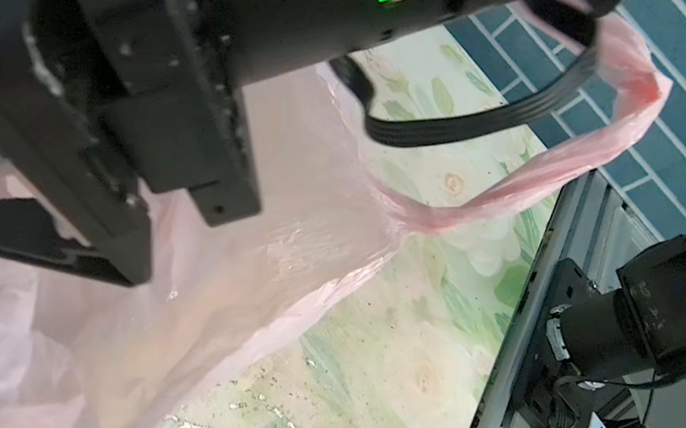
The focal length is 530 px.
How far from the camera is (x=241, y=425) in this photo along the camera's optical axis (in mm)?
298

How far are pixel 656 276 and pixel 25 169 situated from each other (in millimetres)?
465

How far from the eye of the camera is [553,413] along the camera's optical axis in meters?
0.461

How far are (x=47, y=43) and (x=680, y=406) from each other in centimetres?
71.1

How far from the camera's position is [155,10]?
0.239 ft

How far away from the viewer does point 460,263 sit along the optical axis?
486 mm

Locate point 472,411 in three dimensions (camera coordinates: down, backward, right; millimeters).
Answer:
(140, -421, 92)

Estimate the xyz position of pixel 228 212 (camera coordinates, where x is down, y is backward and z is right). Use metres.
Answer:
(0.000, -0.113, -0.026)

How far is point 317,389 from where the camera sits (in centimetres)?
34.1

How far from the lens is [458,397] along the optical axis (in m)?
0.418

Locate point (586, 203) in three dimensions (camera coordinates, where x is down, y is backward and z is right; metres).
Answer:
(-0.012, -0.677, 0.278)

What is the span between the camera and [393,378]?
15.20 inches

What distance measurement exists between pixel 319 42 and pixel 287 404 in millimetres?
259

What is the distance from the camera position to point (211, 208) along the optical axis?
0.111 meters

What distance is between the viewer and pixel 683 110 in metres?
0.675
